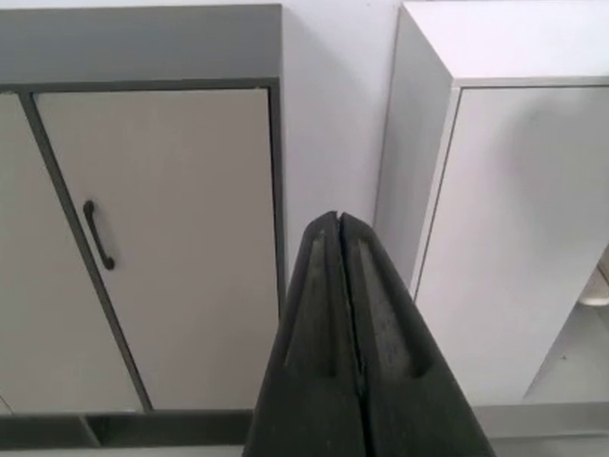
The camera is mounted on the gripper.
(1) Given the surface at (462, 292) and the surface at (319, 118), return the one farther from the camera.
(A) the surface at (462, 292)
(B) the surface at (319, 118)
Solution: (B)
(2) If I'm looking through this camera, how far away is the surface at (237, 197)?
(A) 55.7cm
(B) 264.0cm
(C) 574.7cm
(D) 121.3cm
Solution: (A)
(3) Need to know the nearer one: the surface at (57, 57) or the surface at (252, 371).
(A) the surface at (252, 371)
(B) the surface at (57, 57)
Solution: (B)
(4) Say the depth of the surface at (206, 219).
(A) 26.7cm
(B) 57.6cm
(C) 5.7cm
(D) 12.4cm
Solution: (B)
